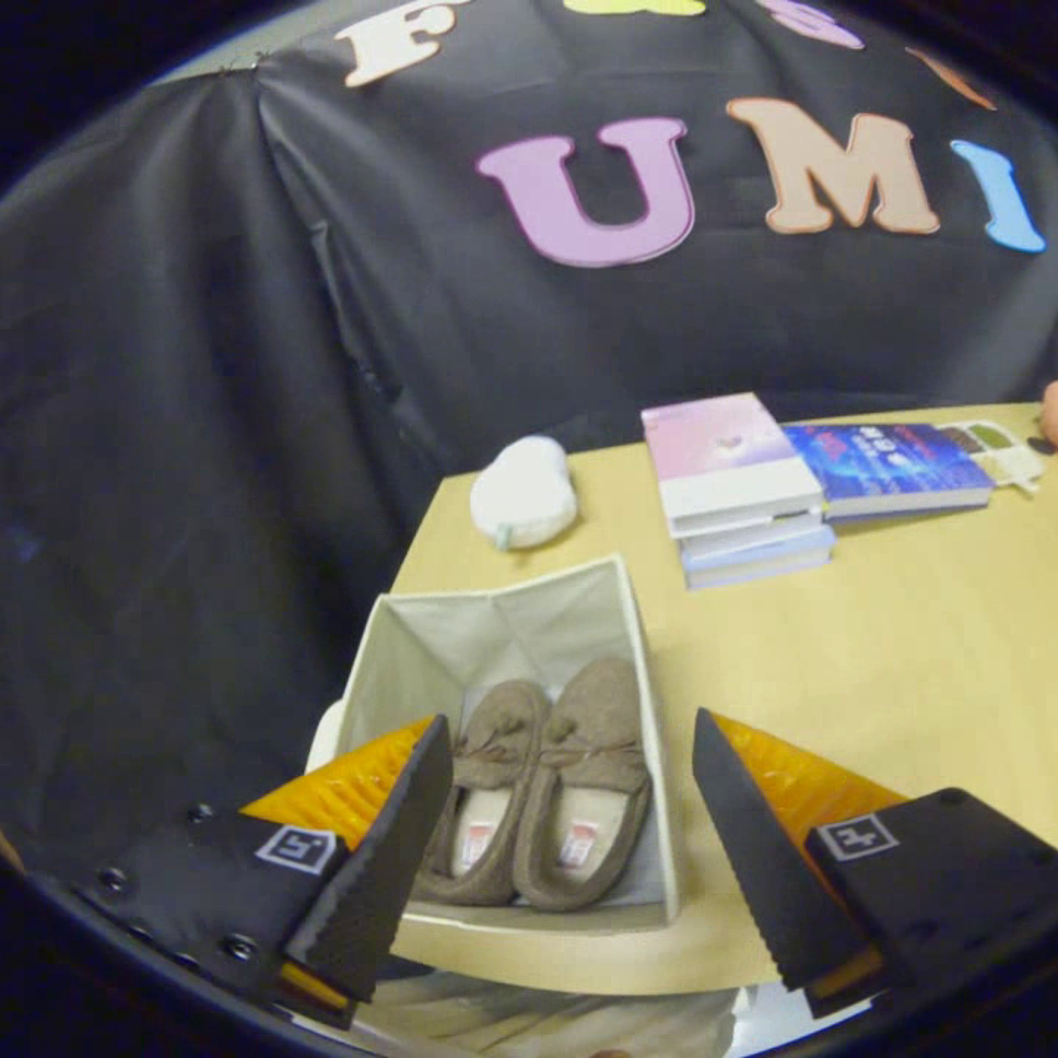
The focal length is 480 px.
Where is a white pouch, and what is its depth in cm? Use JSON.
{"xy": [523, 492], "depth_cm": 58.2}
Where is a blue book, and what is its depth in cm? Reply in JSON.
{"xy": [888, 468], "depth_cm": 47.7}
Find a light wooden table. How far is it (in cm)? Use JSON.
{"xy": [947, 647], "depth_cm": 34.7}
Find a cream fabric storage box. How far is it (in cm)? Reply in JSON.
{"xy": [506, 625], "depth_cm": 35.7}
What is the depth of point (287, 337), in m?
0.59
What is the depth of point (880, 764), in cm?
29.0
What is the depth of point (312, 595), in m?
0.66
